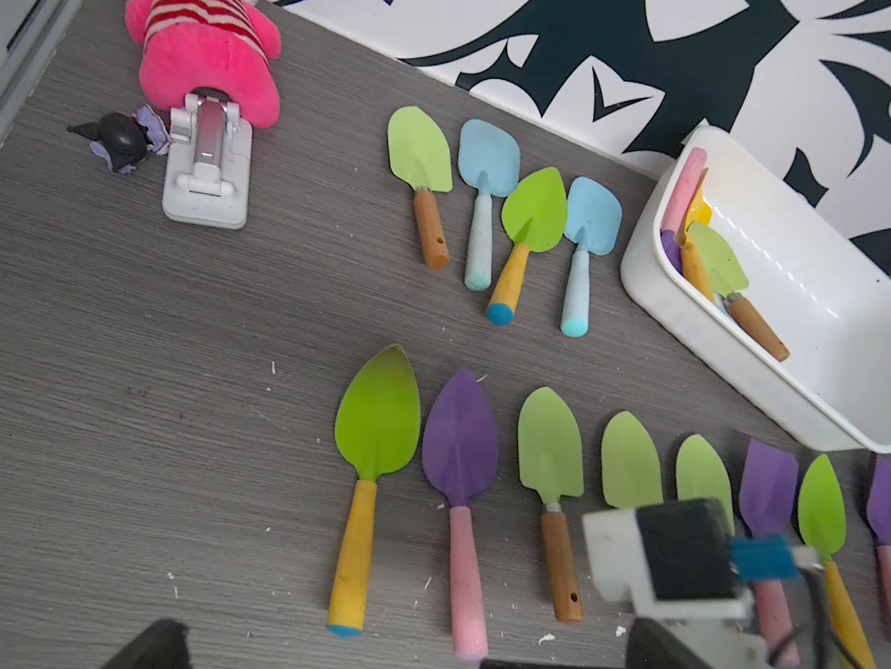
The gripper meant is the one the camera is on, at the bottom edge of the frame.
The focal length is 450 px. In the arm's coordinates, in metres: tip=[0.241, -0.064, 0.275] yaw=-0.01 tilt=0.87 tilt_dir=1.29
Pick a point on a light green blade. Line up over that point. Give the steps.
Light green blade: at (376, 430)
Spot straight below the gripper: (286, 596)
Gap right in the picture ≈ 0.064 m
Gap up in the picture ≈ 0.119 m
Picture right, in the arm's axes = (cos(yaw), sin(yaw)) = (cos(-0.01), sin(-0.01)) = (1.000, -0.010)
Picture up, in the arm's axes = (-sin(yaw), cos(yaw)) = (0.010, 1.000)
Move = gap right × picture right + gap up × picture up = 0.064 × (1.000, -0.010) + 0.119 × (0.010, 1.000) = (0.065, 0.118) m
New position = tip + move = (0.241, -0.064) + (0.065, 0.118) = (0.306, 0.054) m
Length of the move = √(0.065² + 0.118²) = 0.135 m
Lined up before moving (within 0.02 m)? 0.135 ≥ 0.02, so no
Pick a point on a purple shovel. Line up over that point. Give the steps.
Purple shovel: at (461, 447)
Spot straight below the gripper: (286, 596)
Gap right in the picture ≈ 0.139 m
Gap up in the picture ≈ 0.110 m
Picture right, in the arm's axes = (cos(yaw), sin(yaw)) = (cos(-0.01), sin(-0.01)) = (1.000, -0.010)
Picture up, in the arm's axes = (-sin(yaw), cos(yaw)) = (0.010, 1.000)
Move = gap right × picture right + gap up × picture up = 0.139 × (1.000, -0.010) + 0.110 × (0.010, 1.000) = (0.140, 0.109) m
New position = tip + move = (0.241, -0.064) + (0.140, 0.109) = (0.381, 0.045) m
Length of the move = √(0.140² + 0.109²) = 0.177 m
Lined up before moving (within 0.02 m)? 0.177 ≥ 0.02, so no
